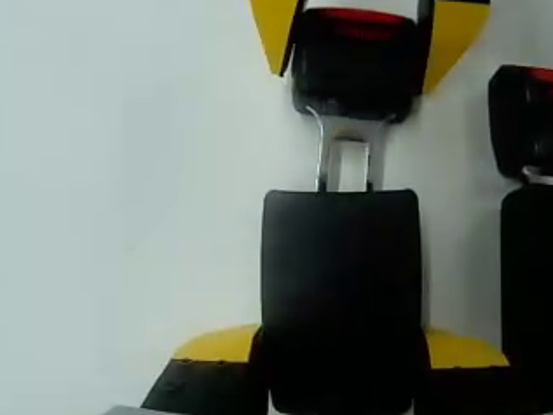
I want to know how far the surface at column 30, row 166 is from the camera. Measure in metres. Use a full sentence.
The surface at column 30, row 166 sits 0.173 metres from the camera.
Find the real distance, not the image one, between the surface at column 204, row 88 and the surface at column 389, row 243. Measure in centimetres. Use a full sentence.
A straight line from the surface at column 204, row 88 to the surface at column 389, row 243 would be 11.2 centimetres long.
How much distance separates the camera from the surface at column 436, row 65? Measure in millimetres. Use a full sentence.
The distance between the lens and the surface at column 436, row 65 is 122 millimetres.
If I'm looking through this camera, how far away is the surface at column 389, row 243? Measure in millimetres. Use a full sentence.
Looking through the camera, the surface at column 389, row 243 is about 99 millimetres away.
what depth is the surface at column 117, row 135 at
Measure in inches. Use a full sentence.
Seen from the camera, the surface at column 117, row 135 lies at a depth of 6.5 inches.
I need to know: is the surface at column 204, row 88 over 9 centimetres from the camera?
yes
